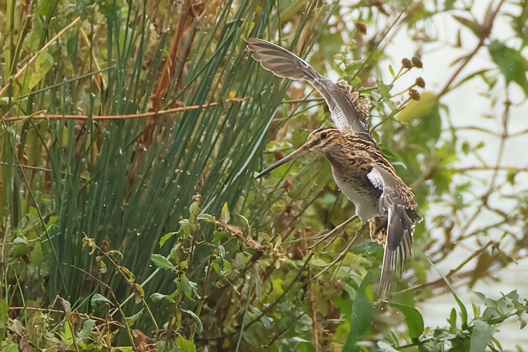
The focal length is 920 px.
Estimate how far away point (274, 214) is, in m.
0.925
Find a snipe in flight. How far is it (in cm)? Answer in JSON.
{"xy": [353, 160], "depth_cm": 87.0}
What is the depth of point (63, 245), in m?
0.880
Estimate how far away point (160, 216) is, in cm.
87.1
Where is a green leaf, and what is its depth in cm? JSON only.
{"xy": [360, 314], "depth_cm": 89.7}
